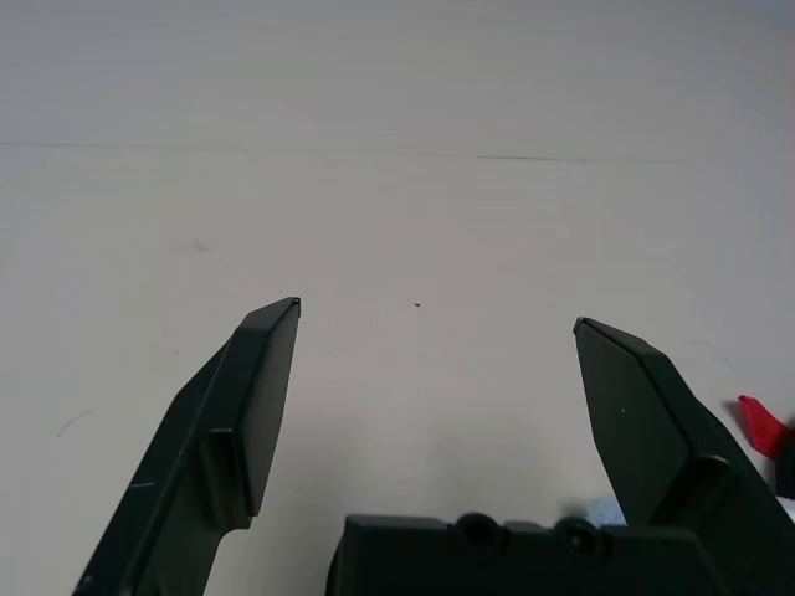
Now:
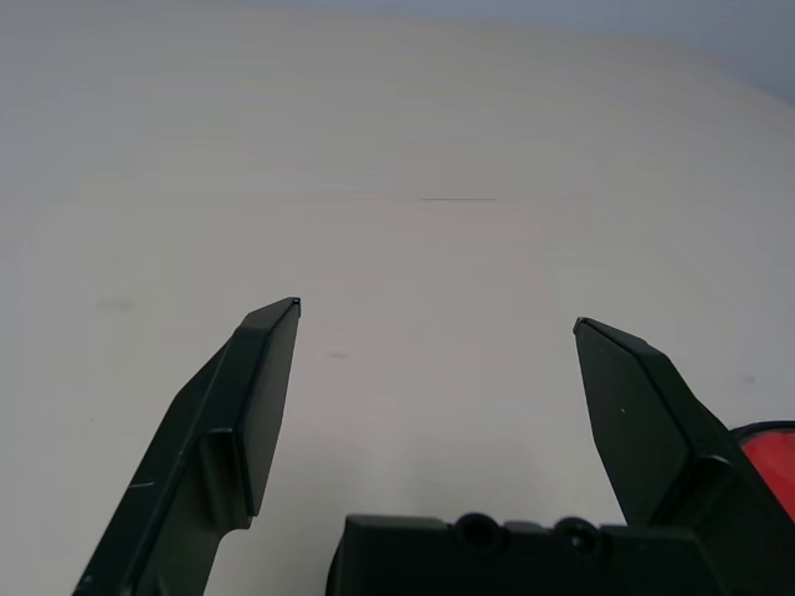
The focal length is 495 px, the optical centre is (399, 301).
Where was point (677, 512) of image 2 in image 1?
on the gripper
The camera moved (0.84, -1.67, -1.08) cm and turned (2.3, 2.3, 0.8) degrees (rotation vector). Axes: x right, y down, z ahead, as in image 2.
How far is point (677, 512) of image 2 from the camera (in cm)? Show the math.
Match in image 1: it moves with the camera, so can't triangulate
Depth ≈ 8.5 cm
